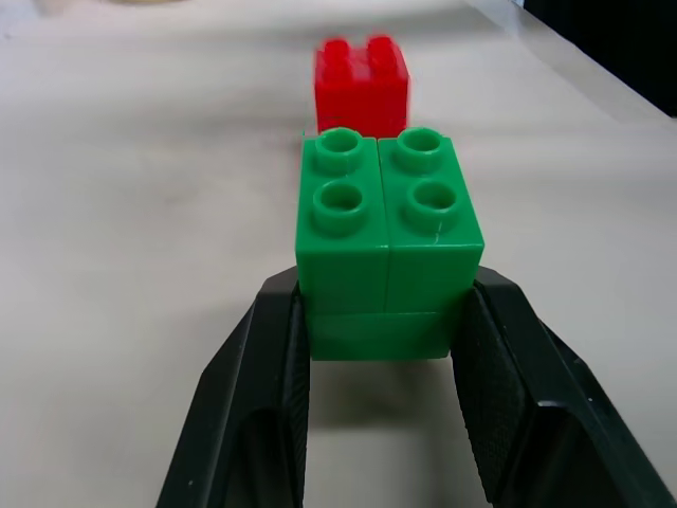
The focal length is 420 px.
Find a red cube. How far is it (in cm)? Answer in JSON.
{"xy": [361, 82], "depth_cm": 13.2}
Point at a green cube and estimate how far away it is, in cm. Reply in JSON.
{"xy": [342, 230], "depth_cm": 7.3}
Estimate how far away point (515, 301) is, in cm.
7.2
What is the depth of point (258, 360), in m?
0.06
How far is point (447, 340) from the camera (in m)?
0.09
